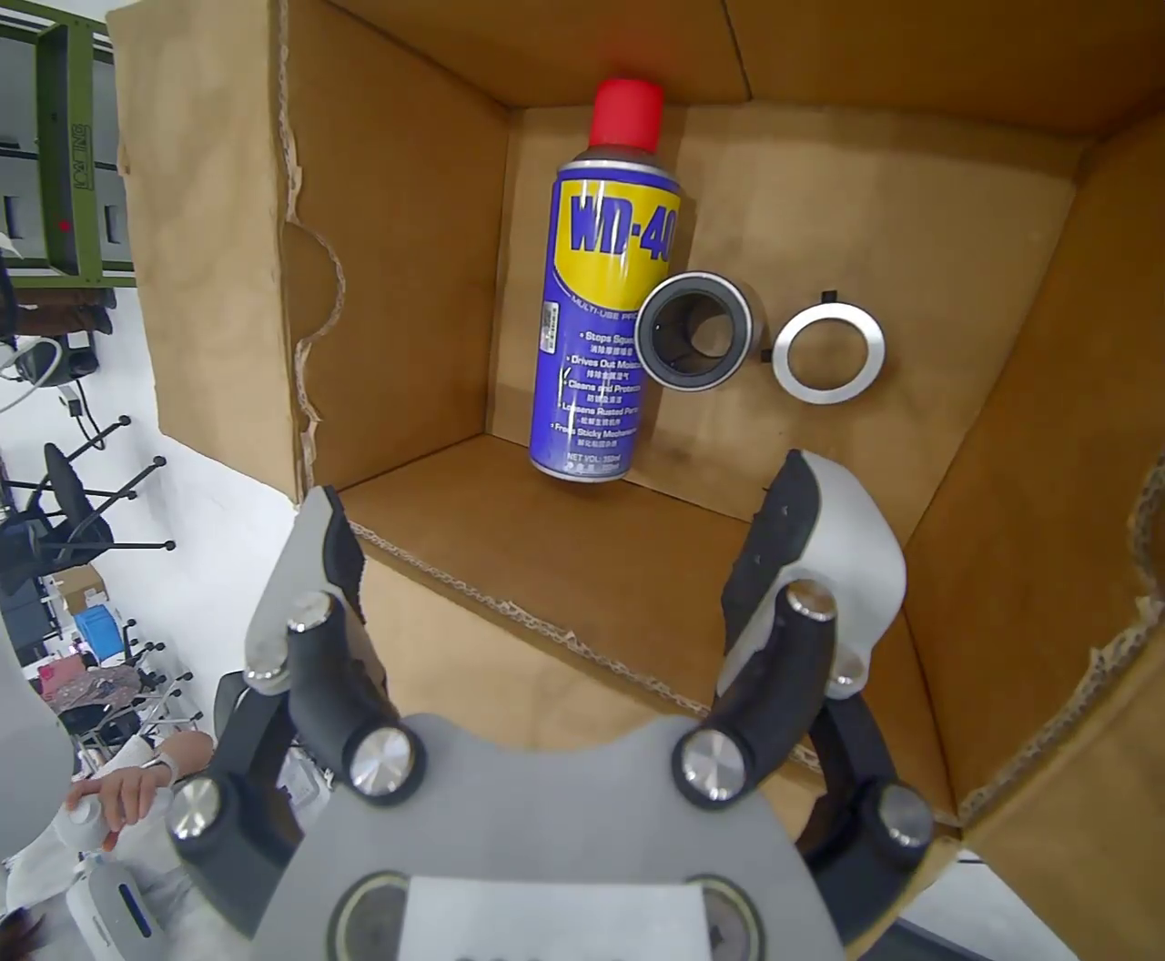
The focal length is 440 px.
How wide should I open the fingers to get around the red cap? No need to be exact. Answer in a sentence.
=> To grasp the red cap, the gripper must open about 0.03 meters.
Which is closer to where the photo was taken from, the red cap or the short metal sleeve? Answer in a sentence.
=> From the camera's viewpoint, the closer of the red cap and the short metal sleeve is the red cap.
